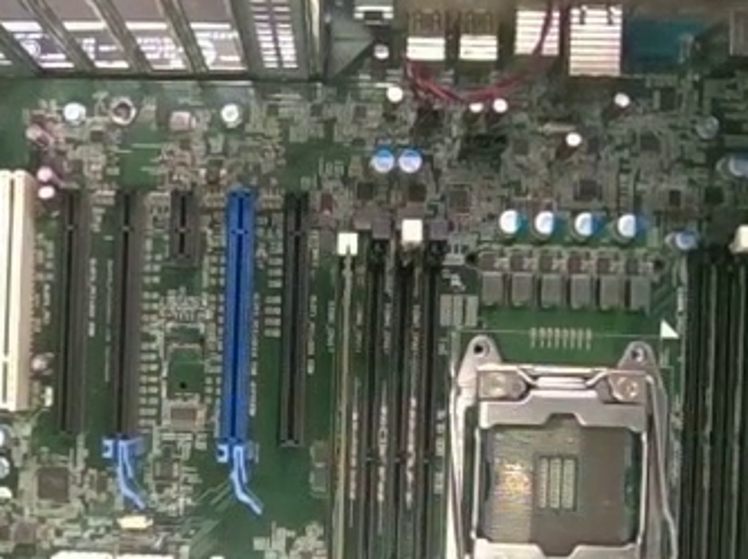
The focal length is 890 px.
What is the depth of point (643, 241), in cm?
31.5
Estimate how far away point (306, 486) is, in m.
0.322
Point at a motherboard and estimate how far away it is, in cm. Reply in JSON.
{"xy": [398, 387], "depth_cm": 31.9}
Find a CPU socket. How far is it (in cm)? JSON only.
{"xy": [558, 506], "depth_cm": 31.4}
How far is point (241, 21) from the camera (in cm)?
26.9
